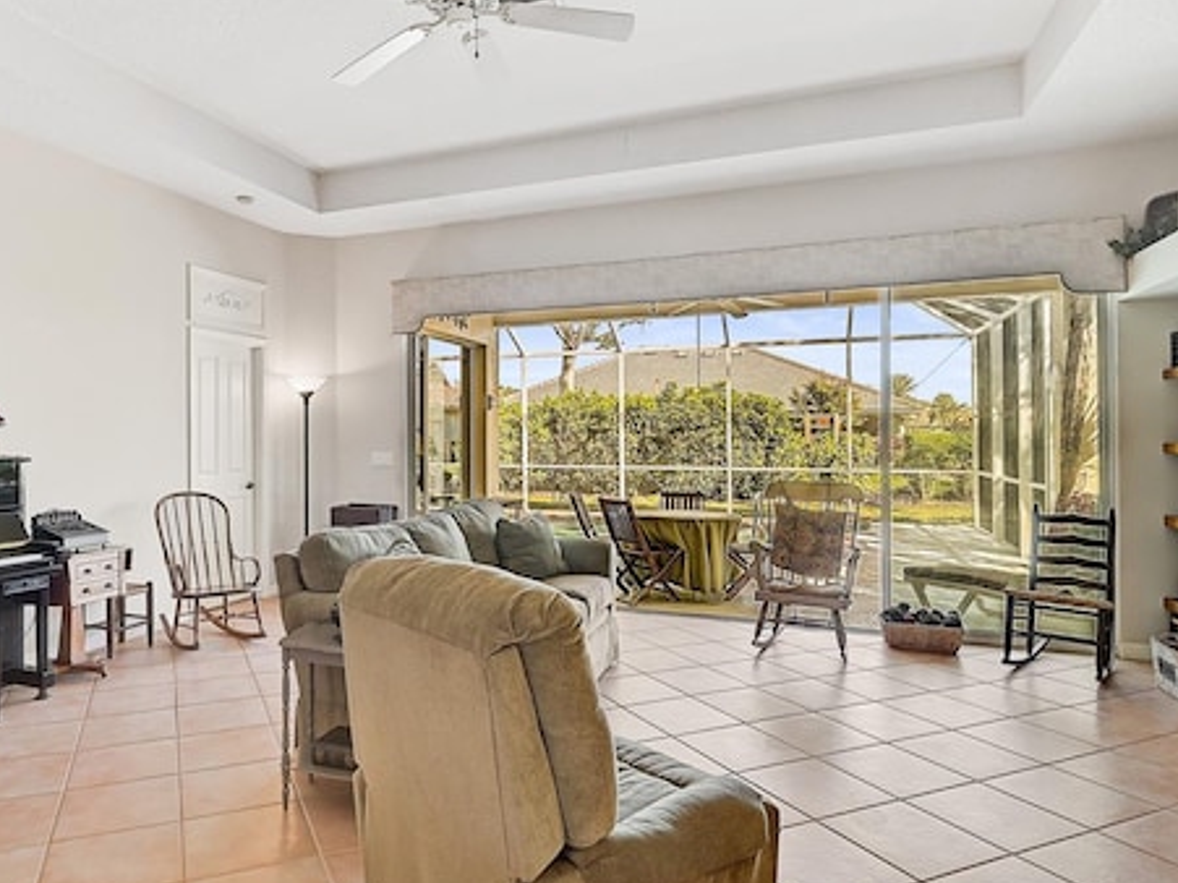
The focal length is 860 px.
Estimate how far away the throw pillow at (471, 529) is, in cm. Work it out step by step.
Endpoints: (465, 502), (497, 565)
Real size ≈ 39.1 cm
Apparent size = sqrt((497 - 465)^2 + (565 - 502)^2) = 71 px
Depth = focal length * real size / apparent size = 860 * 39.1 / 71 = 473.6 cm
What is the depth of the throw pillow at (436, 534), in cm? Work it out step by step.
Endpoints: (400, 523), (471, 560)
Real size ≈ 38.5 cm
Apparent size = sqrt((471 - 400)^2 + (560 - 523)^2) = 80 px
Depth = focal length * real size / apparent size = 860 * 38.5 / 80 = 413.9 cm
